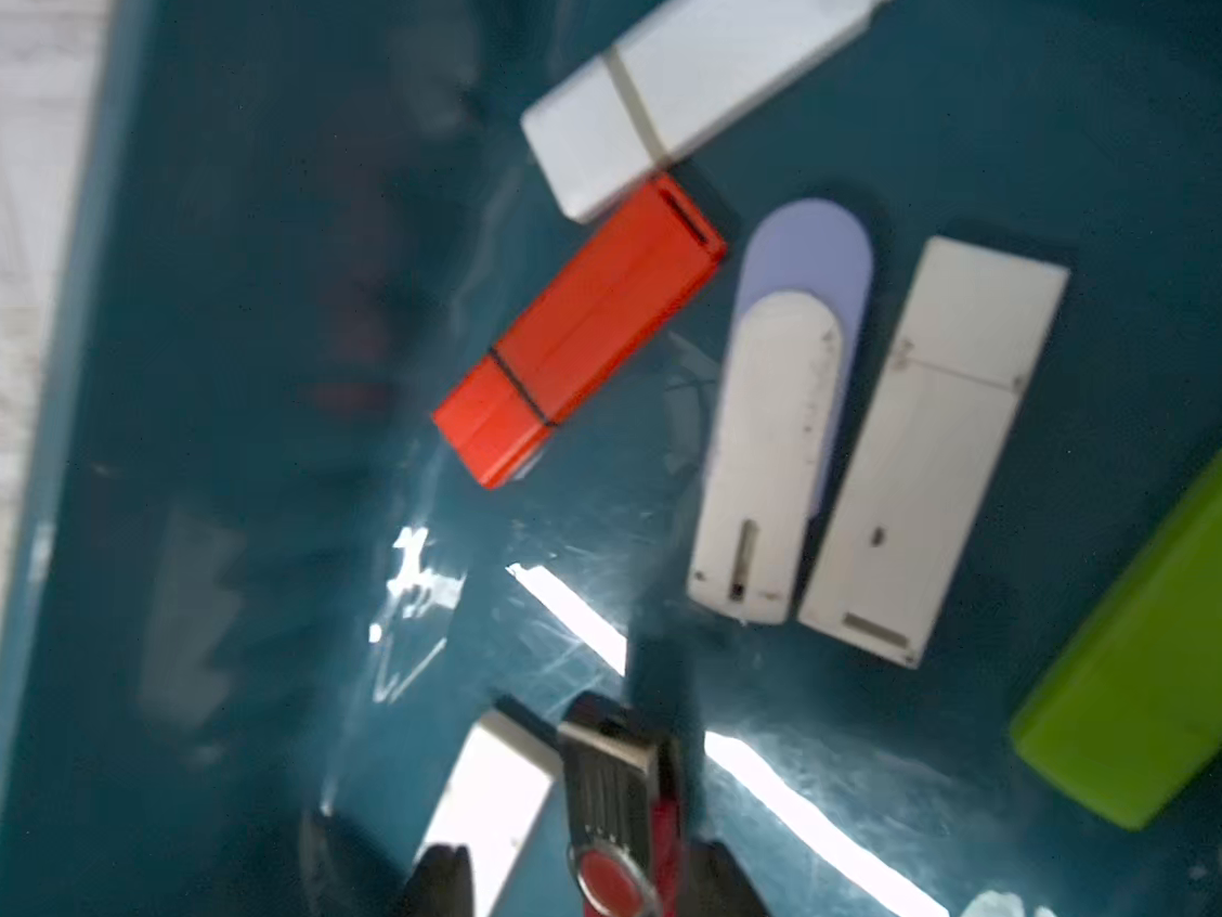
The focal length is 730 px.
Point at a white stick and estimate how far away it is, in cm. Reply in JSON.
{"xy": [494, 809], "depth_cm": 13.9}
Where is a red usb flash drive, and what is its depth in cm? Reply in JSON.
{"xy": [616, 834], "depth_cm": 12.0}
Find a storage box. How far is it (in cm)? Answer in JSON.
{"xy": [229, 384], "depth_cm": 10.1}
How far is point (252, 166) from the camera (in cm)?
8.7
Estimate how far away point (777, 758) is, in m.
0.123
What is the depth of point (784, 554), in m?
0.111
